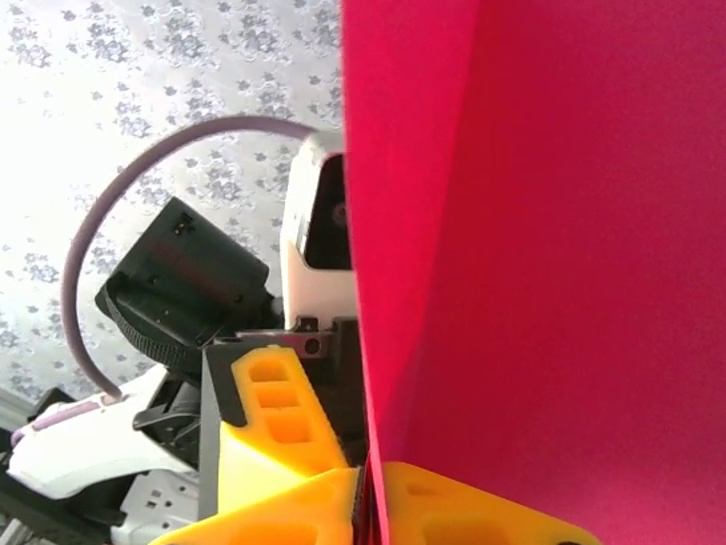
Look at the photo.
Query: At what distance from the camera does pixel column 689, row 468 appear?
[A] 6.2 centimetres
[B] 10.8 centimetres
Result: [B] 10.8 centimetres
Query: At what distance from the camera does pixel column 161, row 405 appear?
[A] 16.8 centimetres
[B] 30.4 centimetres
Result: [B] 30.4 centimetres
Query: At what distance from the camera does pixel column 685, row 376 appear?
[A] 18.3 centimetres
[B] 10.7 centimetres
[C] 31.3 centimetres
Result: [B] 10.7 centimetres
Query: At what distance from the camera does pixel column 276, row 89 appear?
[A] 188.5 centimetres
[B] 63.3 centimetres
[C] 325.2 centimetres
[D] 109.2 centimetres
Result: [B] 63.3 centimetres
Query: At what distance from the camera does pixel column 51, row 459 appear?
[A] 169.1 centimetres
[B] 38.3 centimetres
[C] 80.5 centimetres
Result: [B] 38.3 centimetres
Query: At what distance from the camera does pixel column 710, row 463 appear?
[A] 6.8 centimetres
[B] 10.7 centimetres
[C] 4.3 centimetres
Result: [B] 10.7 centimetres
